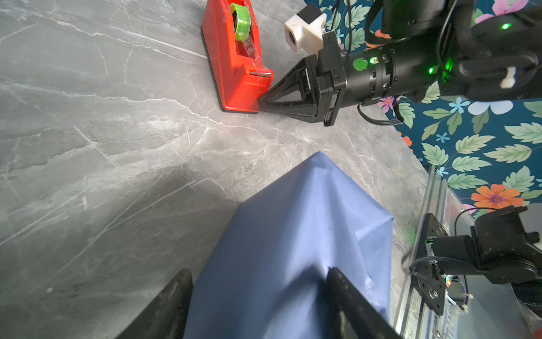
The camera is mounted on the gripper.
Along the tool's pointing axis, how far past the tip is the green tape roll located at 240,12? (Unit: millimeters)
246 millimeters.
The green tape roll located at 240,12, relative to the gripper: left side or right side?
Easy: left.
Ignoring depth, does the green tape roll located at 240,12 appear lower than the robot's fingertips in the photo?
No.
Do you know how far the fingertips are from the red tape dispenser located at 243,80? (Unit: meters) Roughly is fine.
Something like 0.21 meters.
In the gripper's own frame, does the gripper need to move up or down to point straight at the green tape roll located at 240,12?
Shift up.
